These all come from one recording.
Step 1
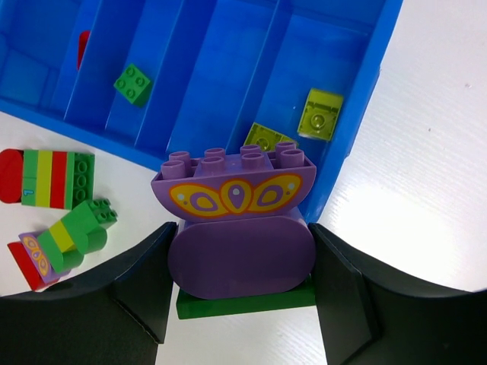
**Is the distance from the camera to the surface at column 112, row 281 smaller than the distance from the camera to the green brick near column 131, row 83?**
yes

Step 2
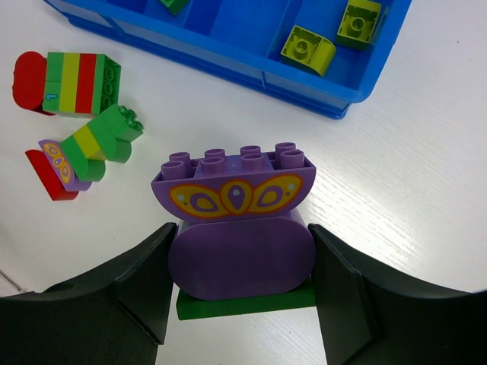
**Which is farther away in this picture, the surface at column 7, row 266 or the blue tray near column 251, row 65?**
the surface at column 7, row 266

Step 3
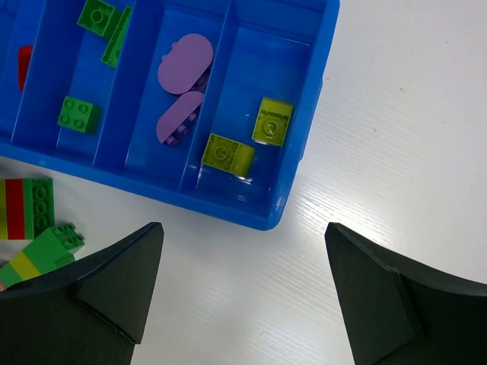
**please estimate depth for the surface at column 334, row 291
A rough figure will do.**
32 centimetres

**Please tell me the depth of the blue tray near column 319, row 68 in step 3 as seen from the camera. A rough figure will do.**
24 centimetres

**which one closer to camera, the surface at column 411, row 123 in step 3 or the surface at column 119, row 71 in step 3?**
the surface at column 119, row 71 in step 3

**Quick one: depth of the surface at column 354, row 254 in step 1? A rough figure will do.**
10 centimetres

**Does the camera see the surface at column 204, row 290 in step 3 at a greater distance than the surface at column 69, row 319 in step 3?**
yes

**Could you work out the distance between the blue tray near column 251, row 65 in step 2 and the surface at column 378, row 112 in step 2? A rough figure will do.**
15 centimetres

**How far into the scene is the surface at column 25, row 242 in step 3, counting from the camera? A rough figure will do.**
34 centimetres

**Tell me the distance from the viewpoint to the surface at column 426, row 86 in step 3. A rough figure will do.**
31 centimetres

